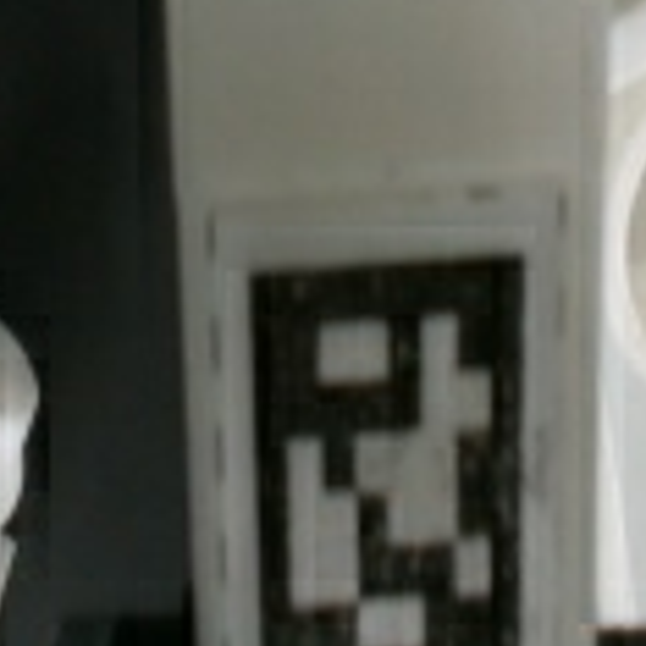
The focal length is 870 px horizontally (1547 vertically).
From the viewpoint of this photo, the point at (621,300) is 15.1 centimeters away.
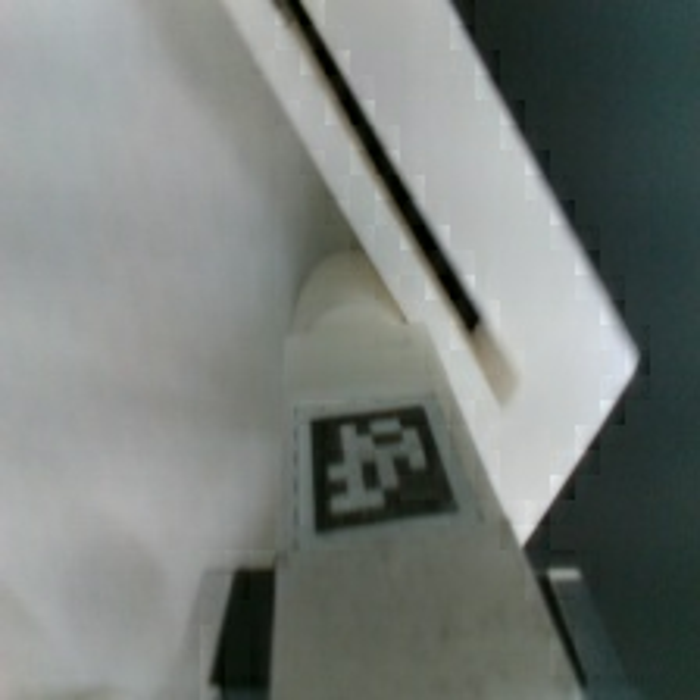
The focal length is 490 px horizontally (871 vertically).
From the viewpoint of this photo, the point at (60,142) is 12.7 centimeters away.
